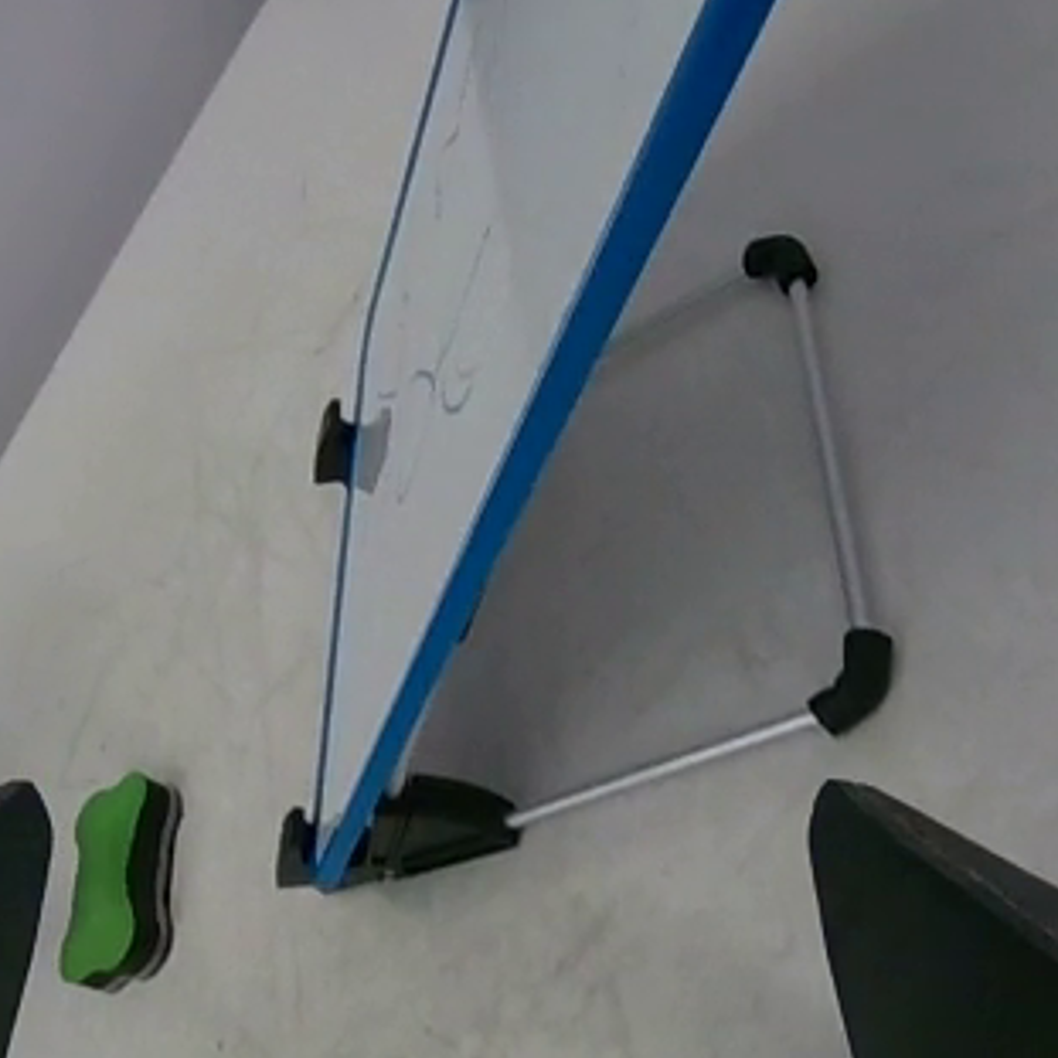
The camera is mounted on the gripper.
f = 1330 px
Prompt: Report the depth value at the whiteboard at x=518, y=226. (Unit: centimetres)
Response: 21.1 centimetres

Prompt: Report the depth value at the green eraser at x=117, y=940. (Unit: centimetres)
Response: 43.5 centimetres

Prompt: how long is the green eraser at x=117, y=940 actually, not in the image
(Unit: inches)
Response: 3.0 inches

